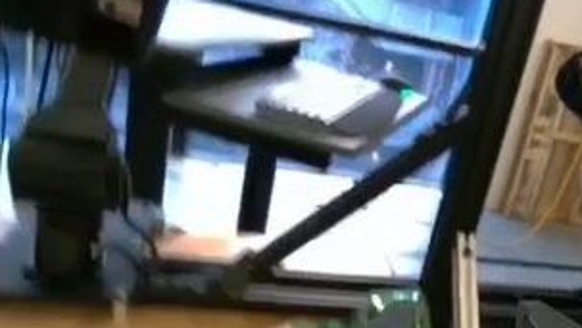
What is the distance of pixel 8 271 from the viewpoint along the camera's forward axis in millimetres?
599

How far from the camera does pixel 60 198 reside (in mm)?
564

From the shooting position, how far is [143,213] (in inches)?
29.05

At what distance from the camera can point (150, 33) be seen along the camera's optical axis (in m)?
0.37

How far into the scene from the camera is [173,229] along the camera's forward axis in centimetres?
75.2

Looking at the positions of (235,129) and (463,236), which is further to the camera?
(235,129)

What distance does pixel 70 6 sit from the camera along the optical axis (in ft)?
1.09

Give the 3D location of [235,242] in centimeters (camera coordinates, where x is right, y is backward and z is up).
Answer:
(-6.1, -73.2, -9.1)

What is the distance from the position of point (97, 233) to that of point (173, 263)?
0.280ft

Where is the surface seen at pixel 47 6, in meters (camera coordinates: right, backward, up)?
(-0.113, -0.327, 0.073)

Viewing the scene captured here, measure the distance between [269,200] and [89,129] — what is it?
3.781 ft

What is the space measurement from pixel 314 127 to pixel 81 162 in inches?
21.86

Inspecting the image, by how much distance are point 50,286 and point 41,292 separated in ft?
0.04

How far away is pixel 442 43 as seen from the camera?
335.7 cm

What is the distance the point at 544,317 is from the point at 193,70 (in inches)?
45.35

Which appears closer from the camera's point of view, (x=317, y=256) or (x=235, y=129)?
(x=317, y=256)

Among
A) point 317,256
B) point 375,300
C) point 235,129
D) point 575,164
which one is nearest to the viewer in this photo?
point 375,300

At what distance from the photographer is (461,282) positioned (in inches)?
23.68

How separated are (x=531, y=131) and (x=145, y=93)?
2.69m

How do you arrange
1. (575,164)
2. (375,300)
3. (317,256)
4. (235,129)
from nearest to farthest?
(375,300) → (317,256) → (235,129) → (575,164)

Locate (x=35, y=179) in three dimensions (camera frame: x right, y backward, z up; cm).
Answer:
(-20.4, -55.3, -1.5)

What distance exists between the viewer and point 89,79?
0.57m

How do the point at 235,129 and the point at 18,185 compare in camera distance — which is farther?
the point at 235,129
